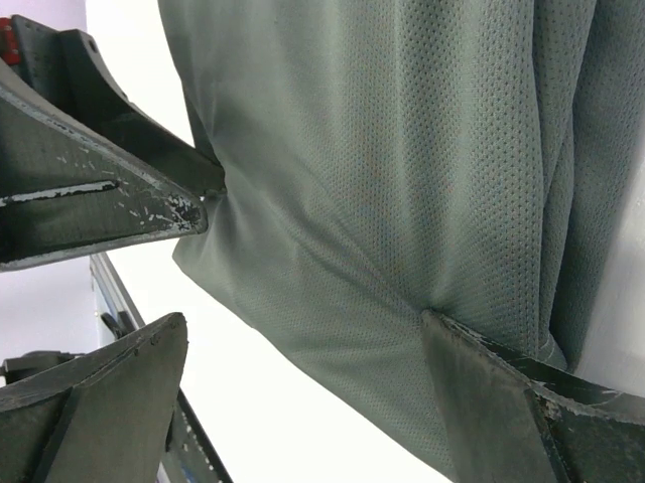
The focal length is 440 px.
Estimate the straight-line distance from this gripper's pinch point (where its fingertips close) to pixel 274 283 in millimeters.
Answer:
51

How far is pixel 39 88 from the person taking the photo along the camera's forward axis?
205mm

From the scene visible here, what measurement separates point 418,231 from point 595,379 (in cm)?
6.0

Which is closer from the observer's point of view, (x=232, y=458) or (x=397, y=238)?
(x=397, y=238)

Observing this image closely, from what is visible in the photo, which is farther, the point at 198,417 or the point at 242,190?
the point at 198,417

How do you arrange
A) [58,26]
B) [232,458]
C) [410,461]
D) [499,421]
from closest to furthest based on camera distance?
[499,421] < [410,461] < [232,458] < [58,26]

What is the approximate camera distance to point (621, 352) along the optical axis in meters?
0.107

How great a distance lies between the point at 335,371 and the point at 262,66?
13.0 cm

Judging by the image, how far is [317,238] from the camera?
17.3 cm

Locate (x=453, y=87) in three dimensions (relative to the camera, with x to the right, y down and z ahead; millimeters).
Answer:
(33, -39, 112)

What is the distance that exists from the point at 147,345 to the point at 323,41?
11.3 centimetres

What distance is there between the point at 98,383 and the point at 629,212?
0.395 ft

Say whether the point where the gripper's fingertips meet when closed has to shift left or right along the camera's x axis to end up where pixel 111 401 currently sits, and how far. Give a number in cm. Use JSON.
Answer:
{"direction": "left", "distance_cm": 3.7}

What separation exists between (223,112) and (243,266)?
7.8cm

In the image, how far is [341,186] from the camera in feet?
0.506

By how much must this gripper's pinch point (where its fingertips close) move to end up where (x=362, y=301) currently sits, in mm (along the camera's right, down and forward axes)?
(21, -6, 13)

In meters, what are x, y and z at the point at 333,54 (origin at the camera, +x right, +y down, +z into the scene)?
(0.003, -0.062, 0.147)

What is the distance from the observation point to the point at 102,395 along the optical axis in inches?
3.30

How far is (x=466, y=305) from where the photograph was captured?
0.416 ft

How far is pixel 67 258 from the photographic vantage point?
0.509 ft

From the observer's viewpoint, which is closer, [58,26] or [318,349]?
[318,349]

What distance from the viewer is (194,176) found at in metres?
0.251

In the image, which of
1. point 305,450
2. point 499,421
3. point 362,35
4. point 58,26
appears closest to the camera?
point 499,421

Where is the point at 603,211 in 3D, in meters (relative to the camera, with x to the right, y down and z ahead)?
(0.067, -0.007, 0.106)

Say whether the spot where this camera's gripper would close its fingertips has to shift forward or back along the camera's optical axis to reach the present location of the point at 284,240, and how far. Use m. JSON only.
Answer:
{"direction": "forward", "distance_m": 0.042}

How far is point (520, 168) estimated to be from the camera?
104 mm

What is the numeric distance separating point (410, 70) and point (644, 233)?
0.224 feet
